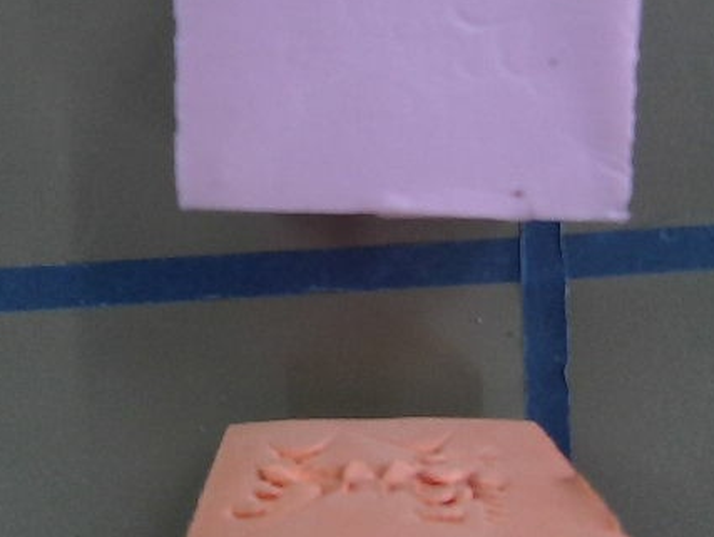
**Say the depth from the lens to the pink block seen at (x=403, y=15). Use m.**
0.102 m

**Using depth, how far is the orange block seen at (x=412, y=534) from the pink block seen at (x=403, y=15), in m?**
0.071 m

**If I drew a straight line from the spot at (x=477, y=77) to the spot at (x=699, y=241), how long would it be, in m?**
0.089 m

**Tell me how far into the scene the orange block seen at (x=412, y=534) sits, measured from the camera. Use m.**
0.111 m

